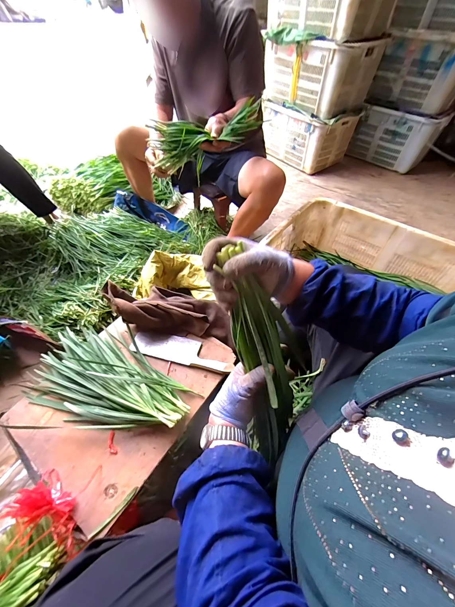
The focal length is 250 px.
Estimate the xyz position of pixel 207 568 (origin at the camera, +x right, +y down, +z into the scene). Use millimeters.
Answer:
(-19, 262, 246)

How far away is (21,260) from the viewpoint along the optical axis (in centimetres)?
115.9

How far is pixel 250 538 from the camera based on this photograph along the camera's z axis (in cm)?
26.3

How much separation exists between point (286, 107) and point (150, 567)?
94.28 inches

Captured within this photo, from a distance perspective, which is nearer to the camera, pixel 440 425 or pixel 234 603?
pixel 440 425

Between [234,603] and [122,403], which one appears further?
[122,403]

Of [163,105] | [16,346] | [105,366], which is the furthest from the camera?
[163,105]

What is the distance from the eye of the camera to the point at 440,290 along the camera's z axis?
918mm

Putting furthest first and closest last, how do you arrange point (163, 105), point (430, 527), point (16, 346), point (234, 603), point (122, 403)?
1. point (163, 105)
2. point (16, 346)
3. point (122, 403)
4. point (234, 603)
5. point (430, 527)

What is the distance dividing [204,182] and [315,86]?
1136mm

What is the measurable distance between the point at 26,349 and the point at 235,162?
1132 mm

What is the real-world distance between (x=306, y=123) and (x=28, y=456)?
221.8 centimetres

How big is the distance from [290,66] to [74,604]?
8.167ft

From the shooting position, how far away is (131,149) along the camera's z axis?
108.8cm

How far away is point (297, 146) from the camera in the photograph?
192.6cm

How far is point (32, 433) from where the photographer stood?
1.768 ft

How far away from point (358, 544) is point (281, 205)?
170.6 cm

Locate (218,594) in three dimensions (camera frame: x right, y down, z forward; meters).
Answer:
(-0.009, 0.264, 0.227)

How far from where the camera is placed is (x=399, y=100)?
1918mm

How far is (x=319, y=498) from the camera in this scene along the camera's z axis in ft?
0.675

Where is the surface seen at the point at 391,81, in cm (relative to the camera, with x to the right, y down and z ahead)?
(129.0, -174.8, 197.0)

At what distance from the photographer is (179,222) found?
1.336 metres

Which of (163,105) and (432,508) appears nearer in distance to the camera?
(432,508)
